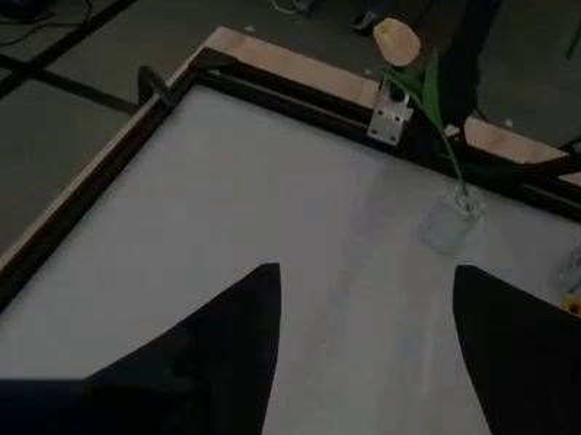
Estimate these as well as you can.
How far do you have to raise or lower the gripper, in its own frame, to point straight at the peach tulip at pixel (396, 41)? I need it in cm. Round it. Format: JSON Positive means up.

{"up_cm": 5}

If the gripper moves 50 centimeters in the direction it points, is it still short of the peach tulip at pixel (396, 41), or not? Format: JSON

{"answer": false}

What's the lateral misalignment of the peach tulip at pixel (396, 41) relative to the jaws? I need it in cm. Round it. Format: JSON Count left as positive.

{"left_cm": -5}

